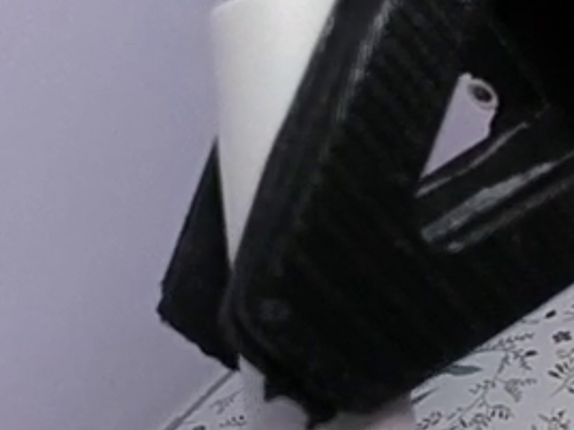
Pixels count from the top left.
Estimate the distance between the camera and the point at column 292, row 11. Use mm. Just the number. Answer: 64
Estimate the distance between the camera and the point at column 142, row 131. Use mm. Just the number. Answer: 705
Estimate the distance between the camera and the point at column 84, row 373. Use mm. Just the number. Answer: 638
